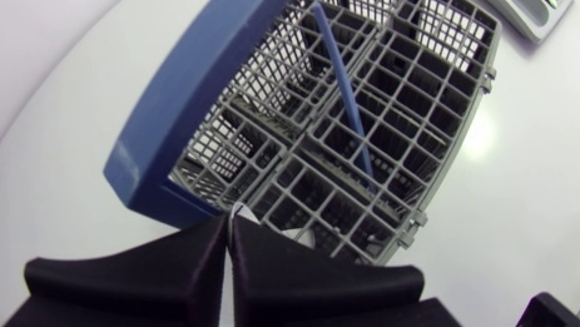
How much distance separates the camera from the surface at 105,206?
Depth: 309mm.

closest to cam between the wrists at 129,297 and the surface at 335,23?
The wrists at 129,297 is nearer.

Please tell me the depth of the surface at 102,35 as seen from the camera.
About 419mm from the camera.

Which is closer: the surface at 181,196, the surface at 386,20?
The surface at 181,196 is closest.

